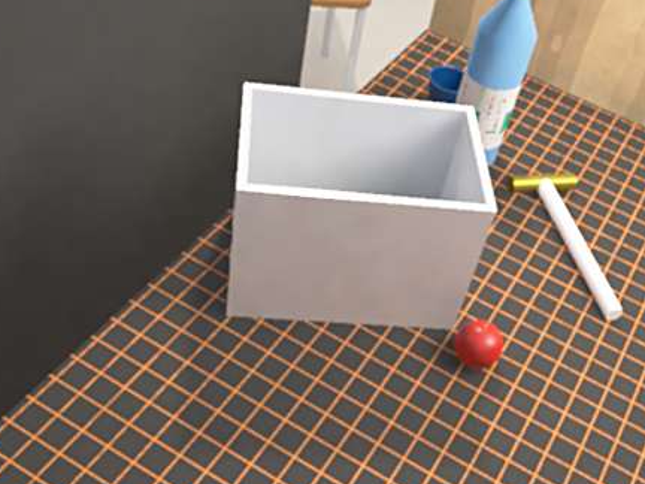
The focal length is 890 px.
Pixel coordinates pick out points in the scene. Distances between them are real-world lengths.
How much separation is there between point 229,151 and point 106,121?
17.70 inches

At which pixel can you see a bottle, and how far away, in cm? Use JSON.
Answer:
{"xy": [499, 64], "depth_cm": 129.4}

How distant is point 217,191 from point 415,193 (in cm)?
69.2

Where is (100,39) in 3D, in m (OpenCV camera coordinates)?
(-0.314, -0.287, 1.292)

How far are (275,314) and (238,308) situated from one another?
4.9 centimetres

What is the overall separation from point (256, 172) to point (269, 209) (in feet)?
0.728

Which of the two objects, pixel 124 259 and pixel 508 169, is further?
pixel 124 259

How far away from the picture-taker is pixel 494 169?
1440 mm

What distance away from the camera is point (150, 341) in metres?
1.115

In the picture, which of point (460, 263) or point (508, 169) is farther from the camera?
point (508, 169)

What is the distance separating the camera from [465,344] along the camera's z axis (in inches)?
43.97

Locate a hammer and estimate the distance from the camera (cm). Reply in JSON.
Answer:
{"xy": [569, 232], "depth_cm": 132.2}

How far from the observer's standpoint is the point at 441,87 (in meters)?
1.512

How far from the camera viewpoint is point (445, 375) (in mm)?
1134

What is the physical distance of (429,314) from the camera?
1.166m

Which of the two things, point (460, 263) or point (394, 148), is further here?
point (394, 148)

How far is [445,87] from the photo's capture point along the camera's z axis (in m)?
1.513

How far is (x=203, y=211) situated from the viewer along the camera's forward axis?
73.01 inches

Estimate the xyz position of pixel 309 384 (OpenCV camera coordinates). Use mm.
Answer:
(-15, 175, 1099)
